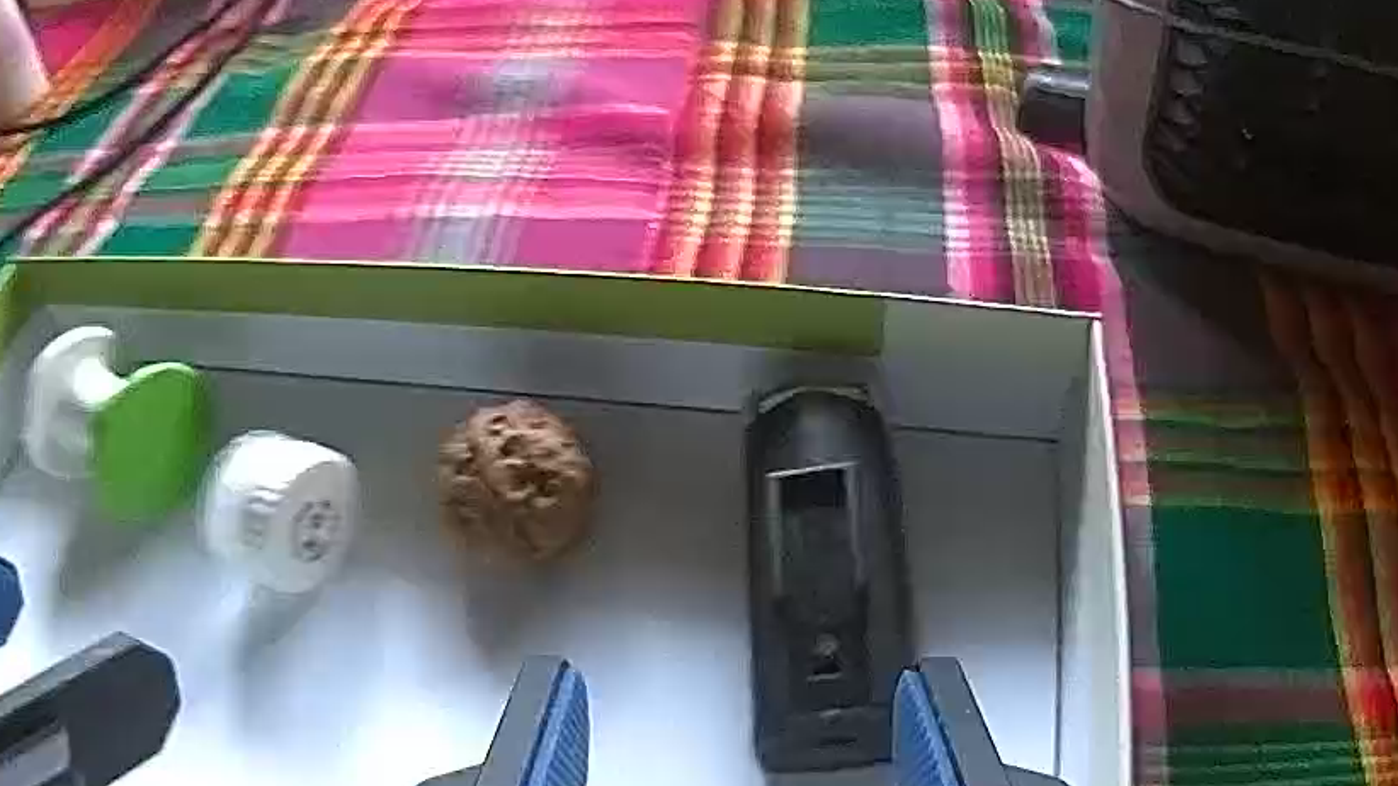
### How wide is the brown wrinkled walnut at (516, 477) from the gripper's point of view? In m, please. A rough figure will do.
about 0.03 meters

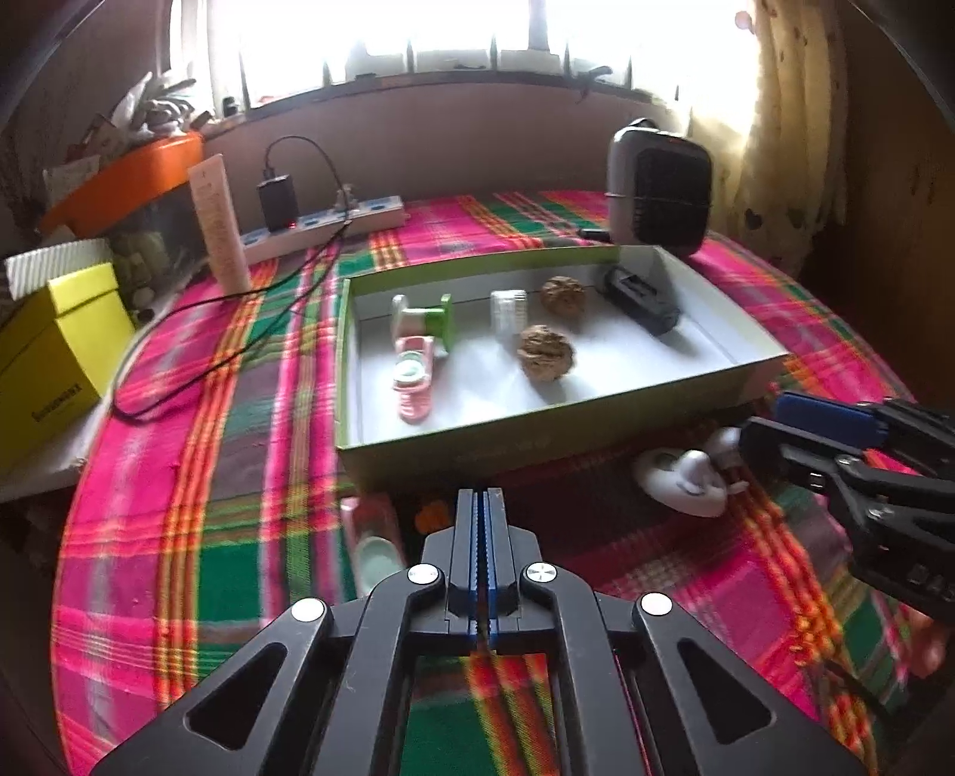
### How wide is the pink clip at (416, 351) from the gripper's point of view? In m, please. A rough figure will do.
about 0.02 meters

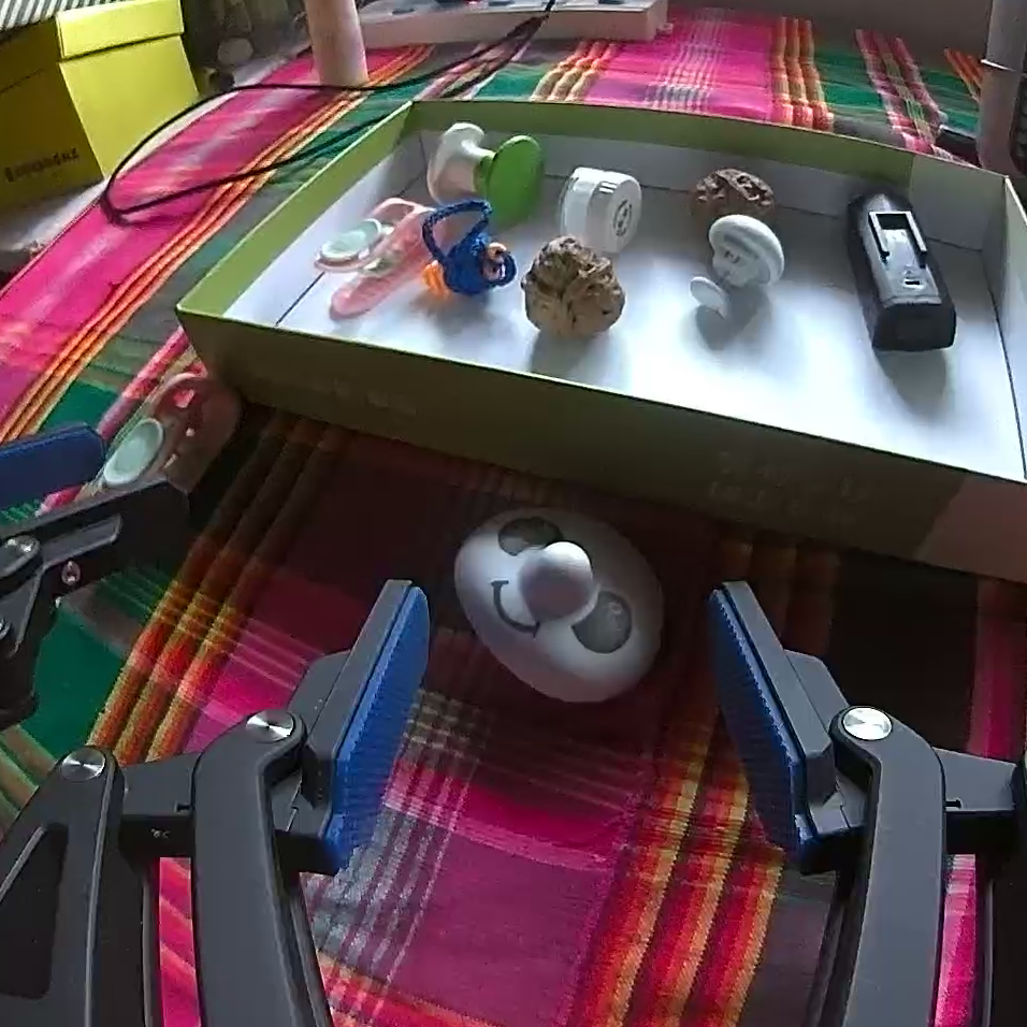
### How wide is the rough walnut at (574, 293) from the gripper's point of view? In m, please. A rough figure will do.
about 0.03 meters

